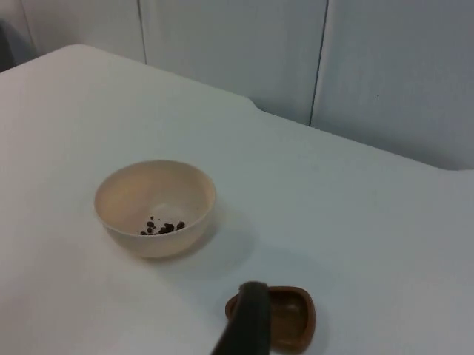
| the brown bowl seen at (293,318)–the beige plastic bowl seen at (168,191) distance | 243 mm |
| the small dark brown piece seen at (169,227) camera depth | 597 mm |
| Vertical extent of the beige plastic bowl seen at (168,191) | 68 mm |
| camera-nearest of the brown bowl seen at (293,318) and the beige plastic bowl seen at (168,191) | The brown bowl |
